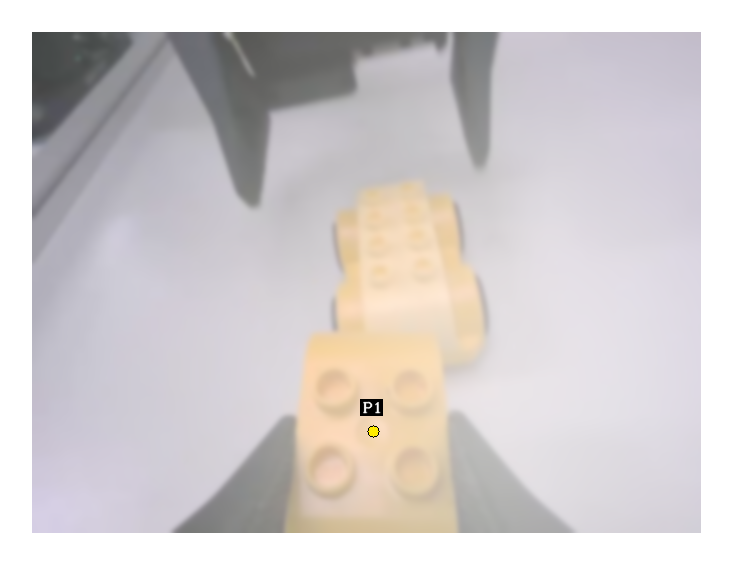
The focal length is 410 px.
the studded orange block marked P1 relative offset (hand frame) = 0 cm to the right; 1 cm up; 1 cm back
